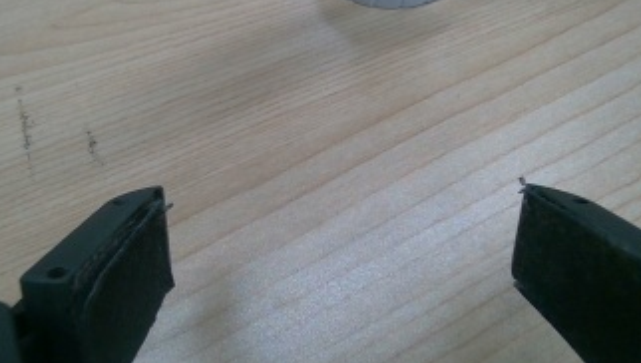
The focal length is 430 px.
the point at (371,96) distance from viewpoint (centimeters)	15.0
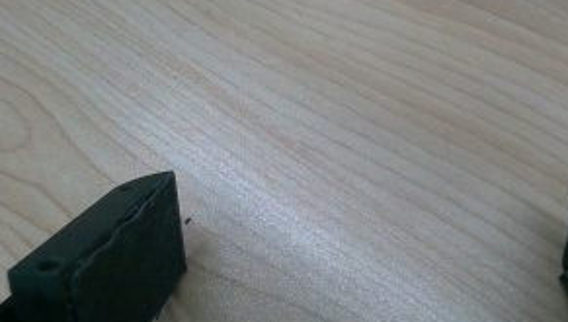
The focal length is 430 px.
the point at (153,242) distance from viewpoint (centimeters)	7.6
